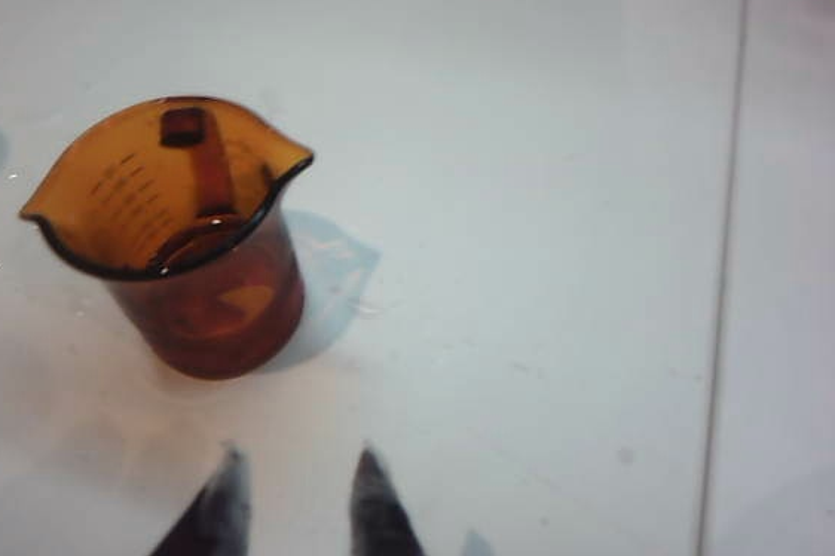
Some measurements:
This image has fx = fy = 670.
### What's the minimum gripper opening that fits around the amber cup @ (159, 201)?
0.077 metres

